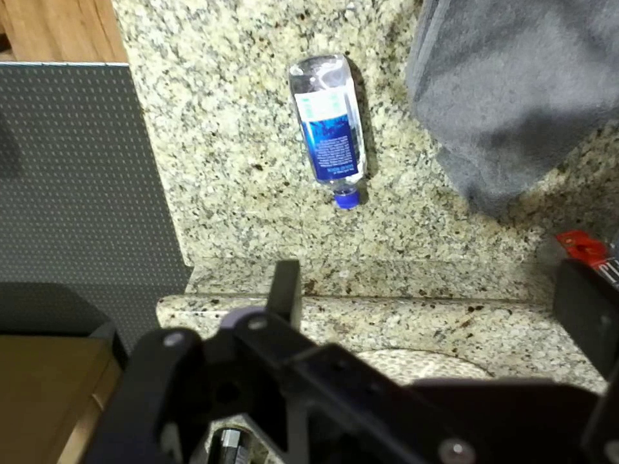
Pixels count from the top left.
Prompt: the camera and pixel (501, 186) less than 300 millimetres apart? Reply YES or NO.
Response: NO.

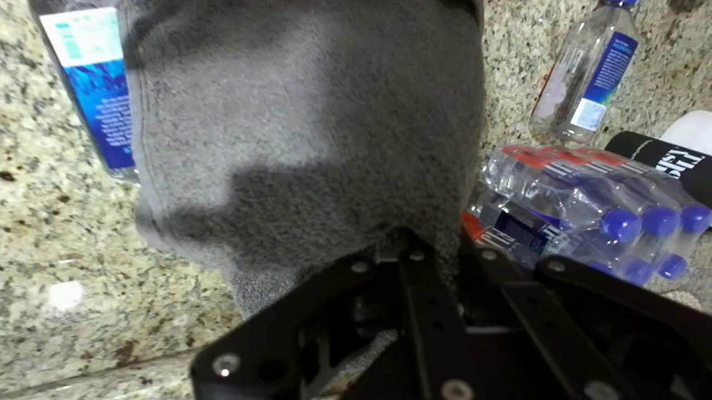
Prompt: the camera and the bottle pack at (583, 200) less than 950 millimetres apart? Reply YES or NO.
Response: YES.

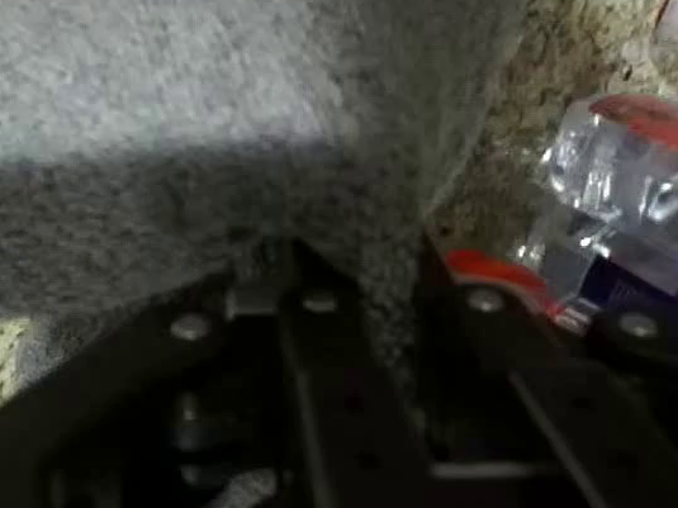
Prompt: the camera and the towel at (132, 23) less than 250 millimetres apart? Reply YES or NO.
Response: YES.

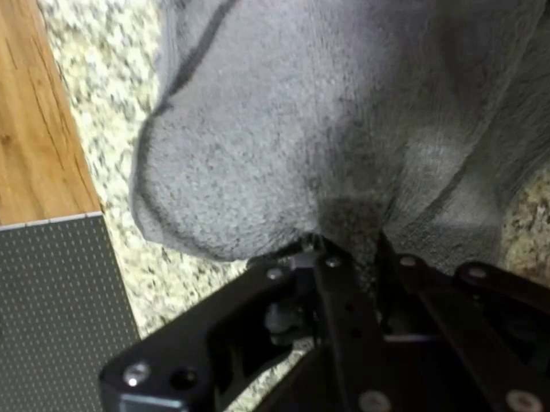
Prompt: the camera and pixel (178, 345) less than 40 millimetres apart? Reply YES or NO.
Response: NO.

